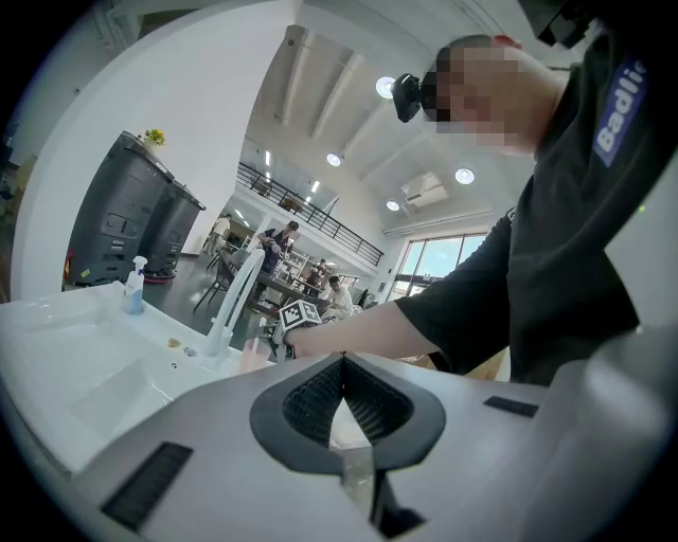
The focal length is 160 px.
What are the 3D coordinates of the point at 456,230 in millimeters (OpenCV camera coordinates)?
(3778, -1368, 4495)

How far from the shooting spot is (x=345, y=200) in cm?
666.9

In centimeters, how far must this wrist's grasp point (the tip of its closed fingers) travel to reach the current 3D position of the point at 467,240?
589.4

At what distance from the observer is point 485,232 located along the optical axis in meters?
3.729

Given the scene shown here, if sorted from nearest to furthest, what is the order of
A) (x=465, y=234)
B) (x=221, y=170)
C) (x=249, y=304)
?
(x=249, y=304), (x=221, y=170), (x=465, y=234)

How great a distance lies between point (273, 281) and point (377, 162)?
6022mm

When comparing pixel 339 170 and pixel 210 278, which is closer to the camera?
pixel 210 278

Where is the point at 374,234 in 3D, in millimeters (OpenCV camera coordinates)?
(1573, -1746, 7249)

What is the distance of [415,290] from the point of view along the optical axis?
5368 mm

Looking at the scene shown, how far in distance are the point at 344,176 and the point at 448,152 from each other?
165.59 inches

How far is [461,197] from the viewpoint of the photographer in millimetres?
4479

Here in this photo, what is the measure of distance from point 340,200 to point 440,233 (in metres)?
4.237

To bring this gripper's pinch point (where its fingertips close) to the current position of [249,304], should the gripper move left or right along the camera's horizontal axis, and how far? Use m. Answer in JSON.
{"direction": "left", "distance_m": 0.962}

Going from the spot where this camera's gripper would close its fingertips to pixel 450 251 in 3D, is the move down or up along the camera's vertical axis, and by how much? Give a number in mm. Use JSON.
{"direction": "up", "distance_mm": 740}

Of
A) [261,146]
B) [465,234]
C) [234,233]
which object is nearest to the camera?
[465,234]

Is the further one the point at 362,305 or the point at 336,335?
the point at 362,305

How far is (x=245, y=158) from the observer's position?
265.25 inches

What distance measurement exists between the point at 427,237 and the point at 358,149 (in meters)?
4.294

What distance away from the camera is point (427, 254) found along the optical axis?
559.4 centimetres

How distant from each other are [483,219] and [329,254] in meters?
5.546

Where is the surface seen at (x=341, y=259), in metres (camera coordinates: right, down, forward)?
(0.039, -0.493, 6.541)

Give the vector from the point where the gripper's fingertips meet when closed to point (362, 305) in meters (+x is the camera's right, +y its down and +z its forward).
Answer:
(0.861, 1.270, 6.055)

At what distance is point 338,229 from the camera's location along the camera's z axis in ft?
21.516

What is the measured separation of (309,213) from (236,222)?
459.4 centimetres

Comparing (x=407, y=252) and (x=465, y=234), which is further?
(x=407, y=252)

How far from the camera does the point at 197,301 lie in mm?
1444

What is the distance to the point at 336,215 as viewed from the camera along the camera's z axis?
262.48 inches
